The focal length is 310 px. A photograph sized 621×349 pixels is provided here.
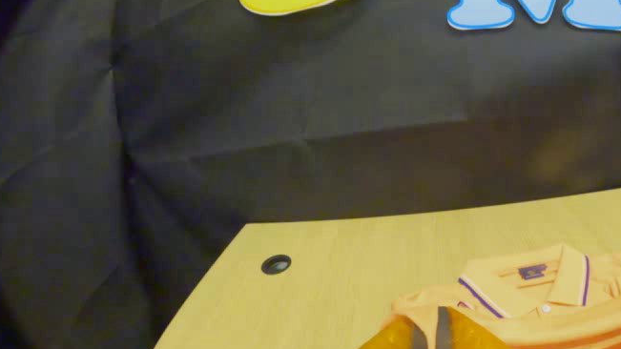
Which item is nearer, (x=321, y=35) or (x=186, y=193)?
(x=321, y=35)

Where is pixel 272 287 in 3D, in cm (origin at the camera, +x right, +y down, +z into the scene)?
(-7.6, 20.4, 47.3)

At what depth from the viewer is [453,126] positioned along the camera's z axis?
19.00 inches

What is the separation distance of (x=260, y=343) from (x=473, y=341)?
348 millimetres

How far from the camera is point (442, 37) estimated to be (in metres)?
0.431

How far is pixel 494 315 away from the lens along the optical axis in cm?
26.8

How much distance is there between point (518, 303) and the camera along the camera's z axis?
26.6 cm

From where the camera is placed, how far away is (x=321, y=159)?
1.990ft

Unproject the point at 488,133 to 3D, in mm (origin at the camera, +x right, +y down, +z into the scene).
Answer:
(306, -86, 461)

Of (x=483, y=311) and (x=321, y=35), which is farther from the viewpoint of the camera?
(x=321, y=35)

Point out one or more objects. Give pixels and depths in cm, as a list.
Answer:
- wooden table (276,342): 35.2 cm

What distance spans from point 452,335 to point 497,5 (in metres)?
0.532

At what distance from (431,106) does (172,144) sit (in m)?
0.637

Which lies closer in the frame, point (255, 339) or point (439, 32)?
point (255, 339)

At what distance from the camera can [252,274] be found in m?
0.524

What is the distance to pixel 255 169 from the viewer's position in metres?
0.679

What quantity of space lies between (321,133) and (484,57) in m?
0.334

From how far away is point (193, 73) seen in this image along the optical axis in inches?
25.35
